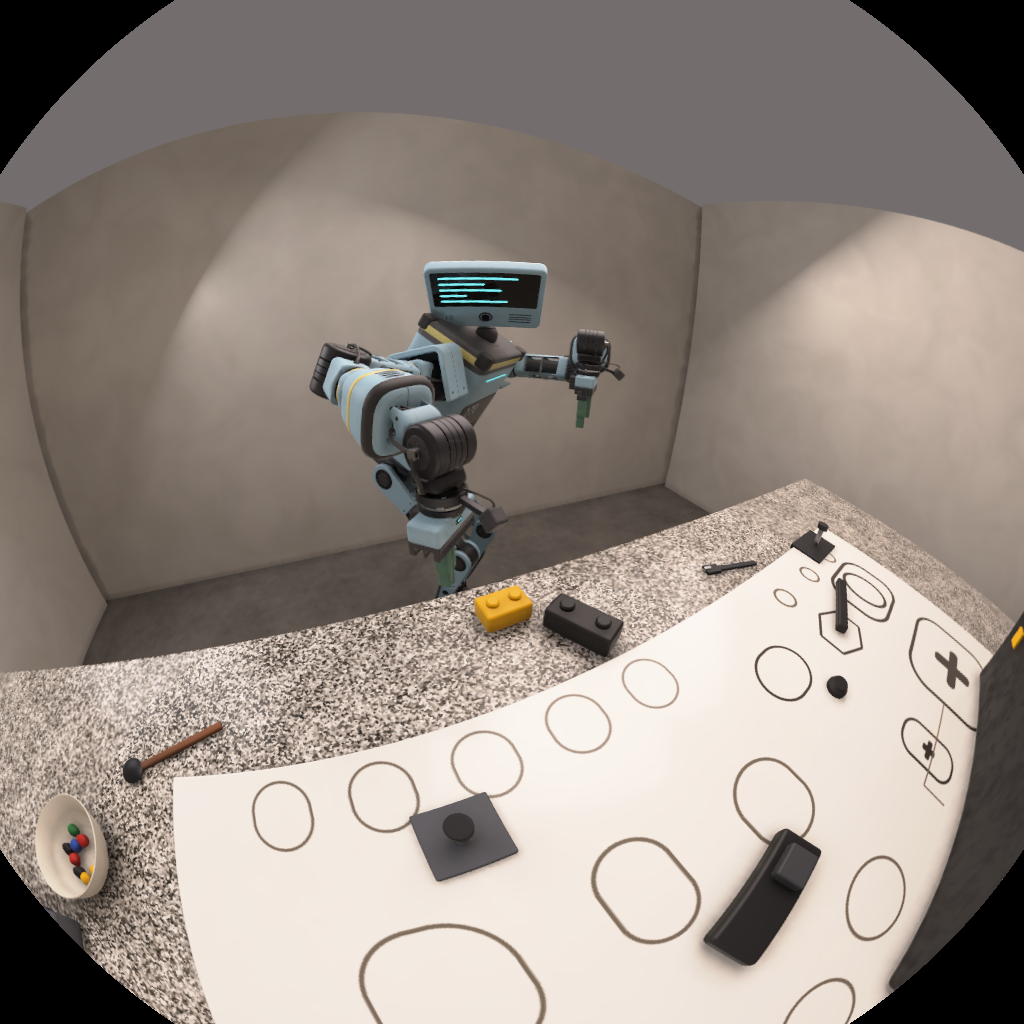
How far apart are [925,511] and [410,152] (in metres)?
3.231

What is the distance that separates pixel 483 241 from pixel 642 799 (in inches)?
83.66

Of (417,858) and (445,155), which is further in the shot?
(445,155)

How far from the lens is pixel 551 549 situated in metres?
2.129

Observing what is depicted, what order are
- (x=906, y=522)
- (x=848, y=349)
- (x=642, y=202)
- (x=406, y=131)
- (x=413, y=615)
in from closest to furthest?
(x=413, y=615) < (x=406, y=131) < (x=906, y=522) < (x=848, y=349) < (x=642, y=202)

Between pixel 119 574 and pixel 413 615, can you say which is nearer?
pixel 413 615

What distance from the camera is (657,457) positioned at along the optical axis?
2.868 m

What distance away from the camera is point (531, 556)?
2.061 meters

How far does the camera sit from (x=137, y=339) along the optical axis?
0.940 metres

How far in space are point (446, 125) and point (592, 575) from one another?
7.046 ft

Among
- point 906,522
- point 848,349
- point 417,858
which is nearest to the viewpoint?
point 417,858

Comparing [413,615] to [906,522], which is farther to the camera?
[906,522]

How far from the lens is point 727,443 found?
2.346 m

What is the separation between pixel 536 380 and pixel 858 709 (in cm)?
207.4

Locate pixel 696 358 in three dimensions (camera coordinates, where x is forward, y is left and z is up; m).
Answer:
(2.404, -1.402, 1.167)

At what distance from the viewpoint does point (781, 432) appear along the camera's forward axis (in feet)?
6.323

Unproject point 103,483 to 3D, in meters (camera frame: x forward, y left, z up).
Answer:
(1.082, 2.162, 0.151)

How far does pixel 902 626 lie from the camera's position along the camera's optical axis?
534mm

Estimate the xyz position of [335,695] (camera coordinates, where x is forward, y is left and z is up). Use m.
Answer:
(0.470, 0.268, -0.279)

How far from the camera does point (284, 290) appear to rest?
1238 mm

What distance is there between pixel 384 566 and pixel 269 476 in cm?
78.7

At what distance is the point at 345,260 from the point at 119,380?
1.280m

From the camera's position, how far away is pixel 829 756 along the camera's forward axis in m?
0.332
